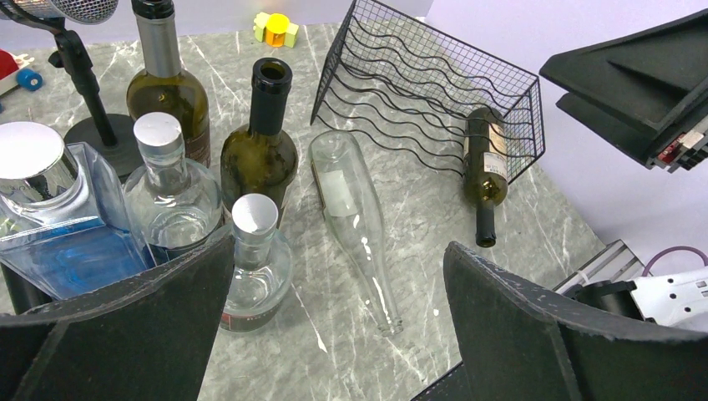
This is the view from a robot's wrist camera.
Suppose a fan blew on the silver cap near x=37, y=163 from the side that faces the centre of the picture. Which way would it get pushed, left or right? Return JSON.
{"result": "left"}

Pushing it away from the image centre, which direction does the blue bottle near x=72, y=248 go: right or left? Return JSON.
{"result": "left"}

